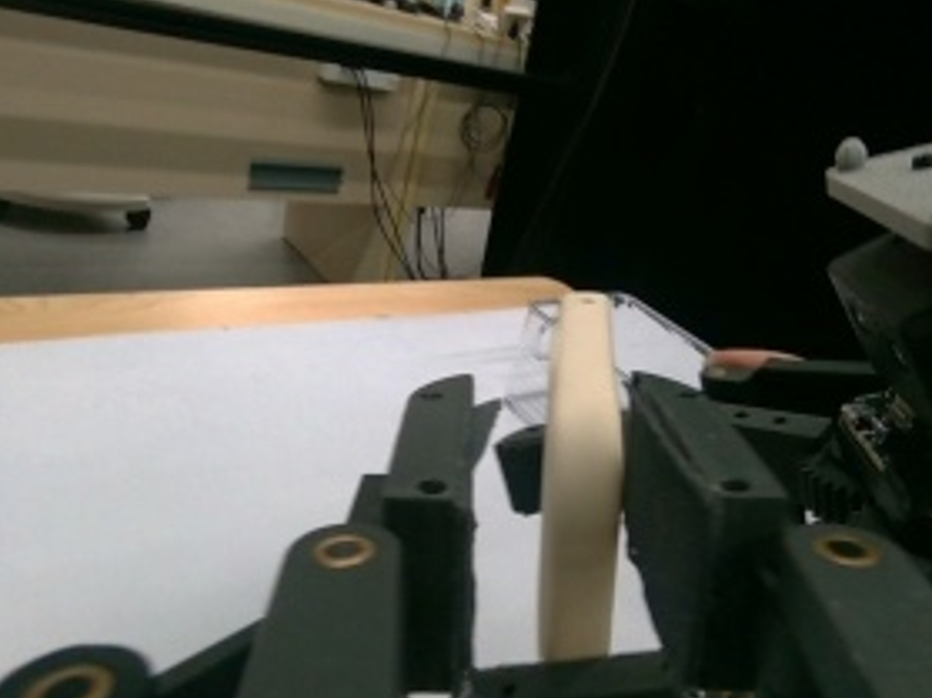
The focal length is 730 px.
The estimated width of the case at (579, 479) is 1.2 cm.
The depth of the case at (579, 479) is 10.7 cm.
